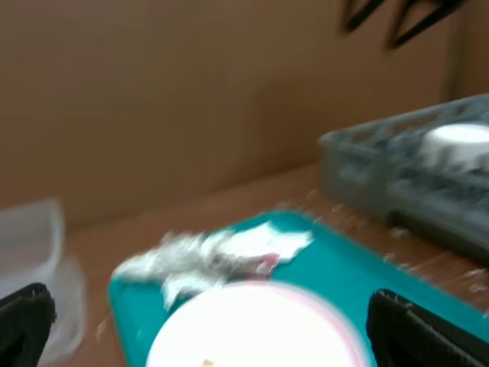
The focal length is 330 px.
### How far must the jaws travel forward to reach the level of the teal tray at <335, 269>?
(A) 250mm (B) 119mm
(A)

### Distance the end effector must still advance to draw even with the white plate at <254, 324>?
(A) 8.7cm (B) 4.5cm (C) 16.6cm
(C)

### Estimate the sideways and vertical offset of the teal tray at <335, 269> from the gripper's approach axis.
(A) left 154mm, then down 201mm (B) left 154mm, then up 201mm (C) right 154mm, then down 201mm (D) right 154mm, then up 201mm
(C)

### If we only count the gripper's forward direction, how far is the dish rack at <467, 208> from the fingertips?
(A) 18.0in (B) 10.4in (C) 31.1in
(B)

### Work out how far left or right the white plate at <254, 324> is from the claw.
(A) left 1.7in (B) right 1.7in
(B)

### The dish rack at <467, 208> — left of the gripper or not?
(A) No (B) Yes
(A)

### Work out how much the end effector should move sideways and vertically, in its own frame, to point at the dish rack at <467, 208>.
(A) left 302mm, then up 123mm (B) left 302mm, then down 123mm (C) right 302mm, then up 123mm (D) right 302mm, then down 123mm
(D)

